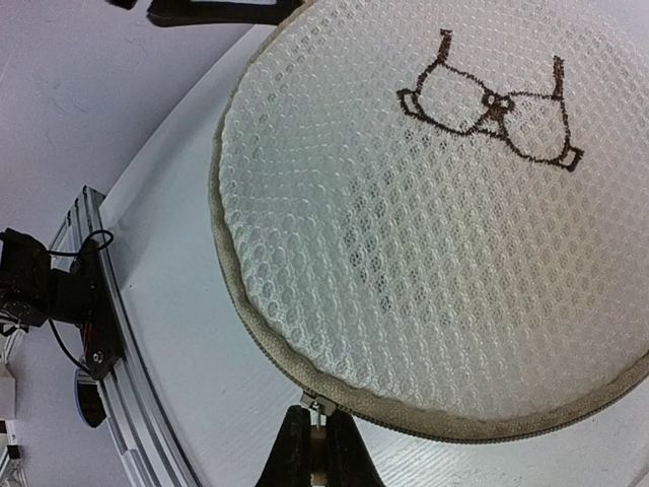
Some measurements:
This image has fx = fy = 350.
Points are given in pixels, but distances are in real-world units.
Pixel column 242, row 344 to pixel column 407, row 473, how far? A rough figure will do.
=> Around 16cm
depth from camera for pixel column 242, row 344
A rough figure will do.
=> Around 28cm
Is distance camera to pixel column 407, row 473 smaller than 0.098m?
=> No
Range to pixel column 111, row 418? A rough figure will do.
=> Around 31cm
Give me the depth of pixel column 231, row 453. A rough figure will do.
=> Around 25cm
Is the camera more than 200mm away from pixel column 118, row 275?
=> Yes
